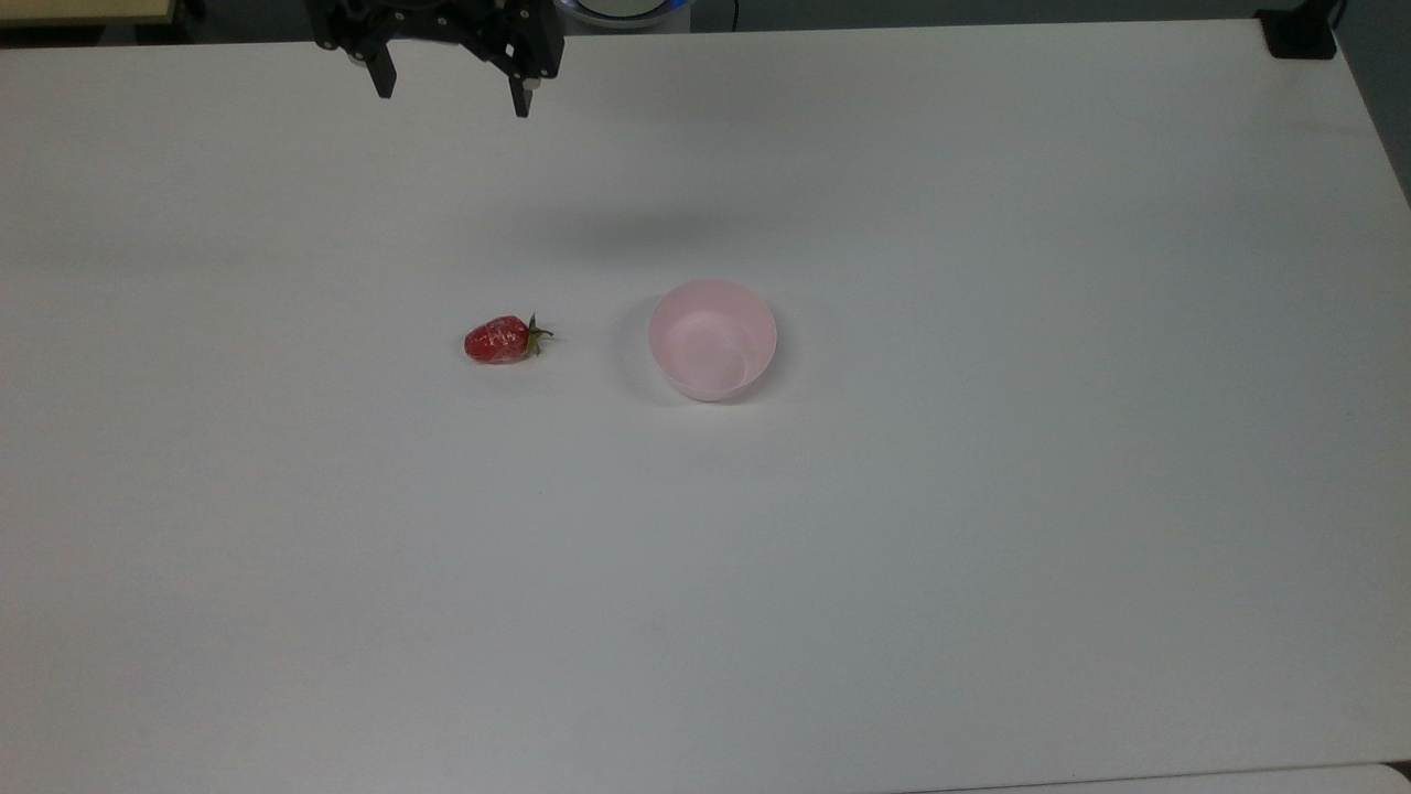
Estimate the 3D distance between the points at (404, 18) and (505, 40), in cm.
6.1
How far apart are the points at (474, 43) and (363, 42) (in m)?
0.07
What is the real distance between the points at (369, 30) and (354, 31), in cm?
3.3
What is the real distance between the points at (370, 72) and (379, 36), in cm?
4.5
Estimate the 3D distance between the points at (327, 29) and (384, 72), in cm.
5.1
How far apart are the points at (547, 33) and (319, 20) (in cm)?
13.8
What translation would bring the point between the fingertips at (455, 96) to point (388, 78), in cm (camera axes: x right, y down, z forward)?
-4.2, -0.9, -0.8
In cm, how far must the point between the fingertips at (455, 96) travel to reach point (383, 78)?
4.7
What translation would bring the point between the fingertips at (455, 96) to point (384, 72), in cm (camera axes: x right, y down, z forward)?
-4.3, -1.1, -1.5
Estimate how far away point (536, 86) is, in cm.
63.9
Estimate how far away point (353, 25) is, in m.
0.61
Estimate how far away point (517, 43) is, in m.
0.61
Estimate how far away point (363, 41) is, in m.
0.60
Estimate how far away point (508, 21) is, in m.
0.60
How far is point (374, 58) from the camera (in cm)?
62.4
